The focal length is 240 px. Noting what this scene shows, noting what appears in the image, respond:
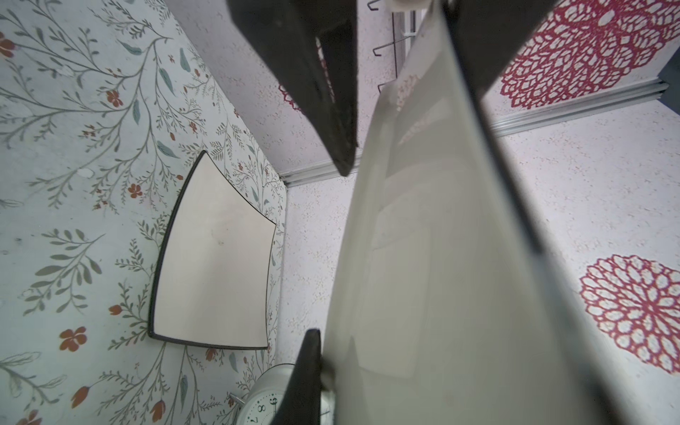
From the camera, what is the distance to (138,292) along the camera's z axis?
23.1 centimetres

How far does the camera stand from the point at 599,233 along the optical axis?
17.89 inches

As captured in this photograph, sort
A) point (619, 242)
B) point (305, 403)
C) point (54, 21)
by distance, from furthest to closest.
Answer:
point (619, 242) > point (54, 21) > point (305, 403)

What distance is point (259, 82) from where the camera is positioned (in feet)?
1.694

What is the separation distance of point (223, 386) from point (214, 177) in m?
0.274

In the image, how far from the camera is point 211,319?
31.5cm

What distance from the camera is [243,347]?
35.6 cm

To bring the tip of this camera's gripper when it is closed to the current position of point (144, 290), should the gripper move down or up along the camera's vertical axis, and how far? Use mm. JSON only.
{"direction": "down", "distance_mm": 25}

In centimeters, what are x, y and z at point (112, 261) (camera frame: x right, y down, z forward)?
(-20.2, 4.4, 21.4)

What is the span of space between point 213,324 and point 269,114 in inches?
17.29

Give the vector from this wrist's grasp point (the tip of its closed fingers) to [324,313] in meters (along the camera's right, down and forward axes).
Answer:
(-0.028, 0.162, 0.424)

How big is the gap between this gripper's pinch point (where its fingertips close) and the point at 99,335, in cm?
22.5

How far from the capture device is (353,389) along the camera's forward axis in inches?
2.68

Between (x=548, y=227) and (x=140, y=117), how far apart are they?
700mm

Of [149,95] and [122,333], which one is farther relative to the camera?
[149,95]

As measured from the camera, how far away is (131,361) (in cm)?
21.5

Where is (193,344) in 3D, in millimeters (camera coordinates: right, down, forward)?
(-165, 146, 273)

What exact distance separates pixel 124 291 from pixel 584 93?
3.106ft

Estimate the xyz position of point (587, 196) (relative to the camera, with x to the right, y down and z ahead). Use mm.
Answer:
(521, -23, 496)

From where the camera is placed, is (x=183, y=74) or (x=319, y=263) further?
(x=319, y=263)

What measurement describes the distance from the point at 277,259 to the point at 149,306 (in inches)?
11.67

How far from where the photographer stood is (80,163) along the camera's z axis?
20.4 centimetres

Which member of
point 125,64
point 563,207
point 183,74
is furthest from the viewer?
point 563,207

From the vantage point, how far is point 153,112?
0.286 meters

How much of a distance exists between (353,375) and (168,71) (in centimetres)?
40.5

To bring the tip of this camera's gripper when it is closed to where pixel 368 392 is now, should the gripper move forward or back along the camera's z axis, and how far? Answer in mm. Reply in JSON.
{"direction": "back", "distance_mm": 31}
